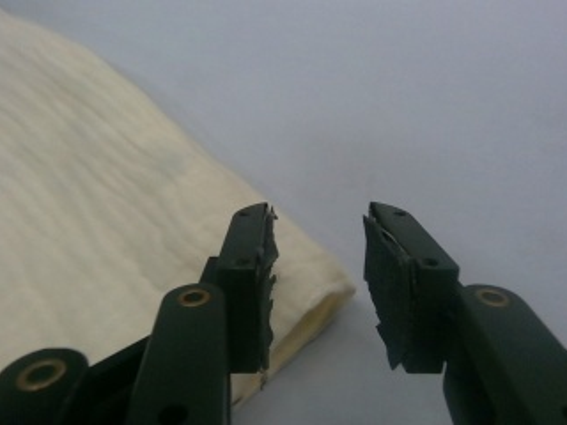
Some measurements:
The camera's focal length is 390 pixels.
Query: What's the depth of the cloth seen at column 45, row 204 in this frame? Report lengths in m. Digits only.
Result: 0.175
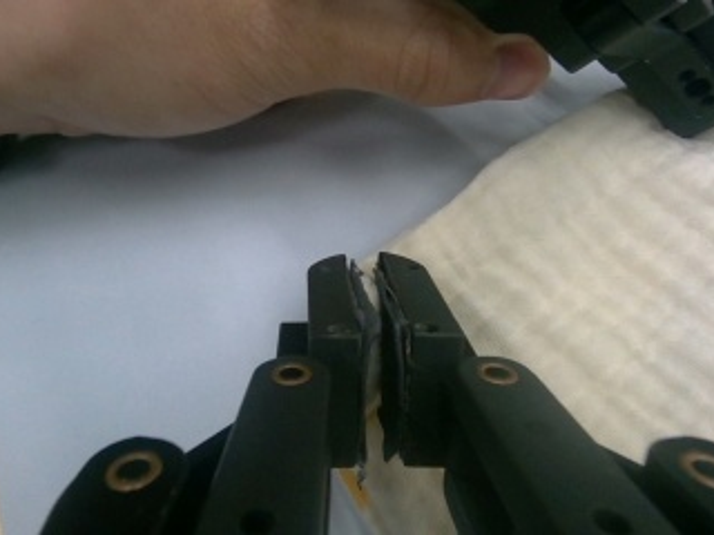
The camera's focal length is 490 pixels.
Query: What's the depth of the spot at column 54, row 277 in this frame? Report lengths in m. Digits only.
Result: 0.125
